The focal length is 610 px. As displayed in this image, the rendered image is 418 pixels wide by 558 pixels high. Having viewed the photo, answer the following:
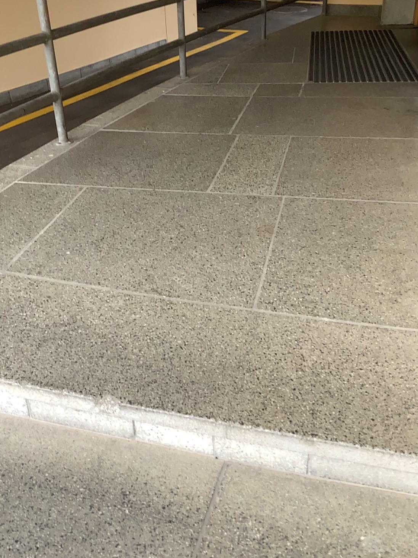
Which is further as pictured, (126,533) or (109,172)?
(109,172)

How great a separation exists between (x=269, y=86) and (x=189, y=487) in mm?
2736

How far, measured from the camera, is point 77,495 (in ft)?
4.14

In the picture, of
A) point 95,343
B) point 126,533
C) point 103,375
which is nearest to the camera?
point 126,533

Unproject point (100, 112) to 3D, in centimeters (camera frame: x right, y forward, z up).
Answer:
(-56, 310, 87)

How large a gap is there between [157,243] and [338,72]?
2.40m

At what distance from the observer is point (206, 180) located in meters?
2.31

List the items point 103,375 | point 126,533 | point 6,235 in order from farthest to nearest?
point 6,235 → point 103,375 → point 126,533

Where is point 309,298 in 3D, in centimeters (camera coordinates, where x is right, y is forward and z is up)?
(26, 160, -5)

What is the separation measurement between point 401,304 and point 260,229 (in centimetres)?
55

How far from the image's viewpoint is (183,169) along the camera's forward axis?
7.94 ft

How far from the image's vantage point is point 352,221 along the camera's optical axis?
1972mm

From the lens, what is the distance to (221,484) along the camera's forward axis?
1275 millimetres

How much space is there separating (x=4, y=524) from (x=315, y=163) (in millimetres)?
1752

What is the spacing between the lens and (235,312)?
5.09 ft

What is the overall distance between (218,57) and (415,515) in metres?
3.60

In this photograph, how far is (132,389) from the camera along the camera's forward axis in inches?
52.0

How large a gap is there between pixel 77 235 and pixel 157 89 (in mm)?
1782

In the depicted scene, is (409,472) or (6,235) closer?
(409,472)

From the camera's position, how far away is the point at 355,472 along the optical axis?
1249 mm

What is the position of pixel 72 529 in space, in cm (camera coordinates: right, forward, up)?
(-27, 119, -49)

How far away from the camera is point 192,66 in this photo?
3892 mm
